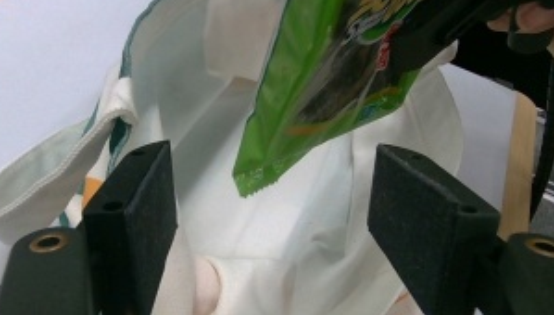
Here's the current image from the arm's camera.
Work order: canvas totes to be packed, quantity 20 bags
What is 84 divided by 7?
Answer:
It is 12.
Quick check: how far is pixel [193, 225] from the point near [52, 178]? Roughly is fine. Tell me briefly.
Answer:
~12 cm
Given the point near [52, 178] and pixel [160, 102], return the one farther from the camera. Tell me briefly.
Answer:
pixel [160, 102]
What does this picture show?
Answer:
A shiny green packet is held over an open white fabric bag, with dark gripper jaws in the foreground.
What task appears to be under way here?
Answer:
It looks like a packet is being put into or taken out of a cloth bag.
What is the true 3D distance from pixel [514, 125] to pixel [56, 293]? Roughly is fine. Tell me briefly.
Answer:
Best guess: 45 cm.
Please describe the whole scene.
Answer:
A white cloth bag with some green trim lies open on a pale surface, and a glossy green packet hangs over its opening. Two dark gripper jaws stick in from the left and right. Another black tool and part of a hand can be seen at the upper right.
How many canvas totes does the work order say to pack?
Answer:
The work order says to pack 20 bags.
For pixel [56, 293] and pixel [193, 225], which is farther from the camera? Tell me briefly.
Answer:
It would be pixel [193, 225].
